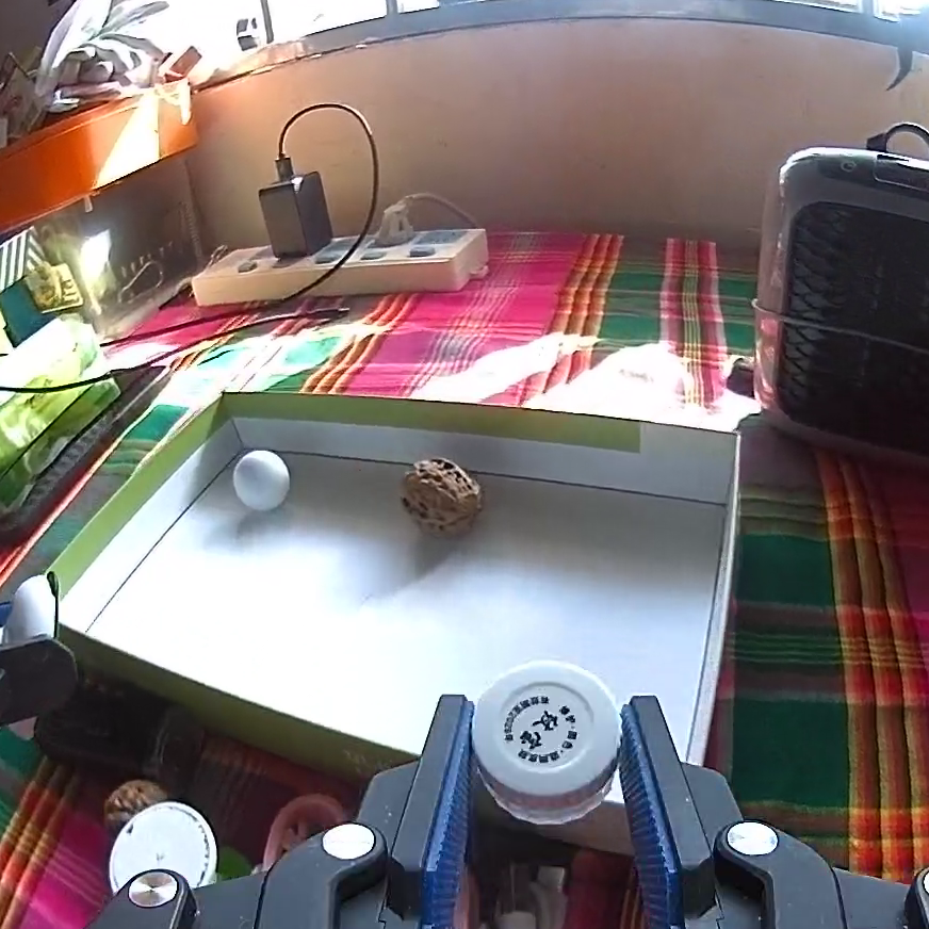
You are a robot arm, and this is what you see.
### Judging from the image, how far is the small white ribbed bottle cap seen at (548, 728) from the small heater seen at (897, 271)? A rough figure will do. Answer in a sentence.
The distance from the small white ribbed bottle cap seen at (548, 728) to the small heater seen at (897, 271) is 21 cm.

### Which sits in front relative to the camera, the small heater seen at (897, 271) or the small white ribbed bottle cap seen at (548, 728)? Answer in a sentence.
Between the small white ribbed bottle cap seen at (548, 728) and the small heater seen at (897, 271), the nearer to the camera turns out to be the small white ribbed bottle cap.

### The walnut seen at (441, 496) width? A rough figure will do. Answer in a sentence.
The walnut seen at (441, 496) is approximately 3 cm in width.

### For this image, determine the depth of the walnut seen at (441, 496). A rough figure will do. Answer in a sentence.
In camera coordinates, the walnut seen at (441, 496) has a depth of 23 cm.

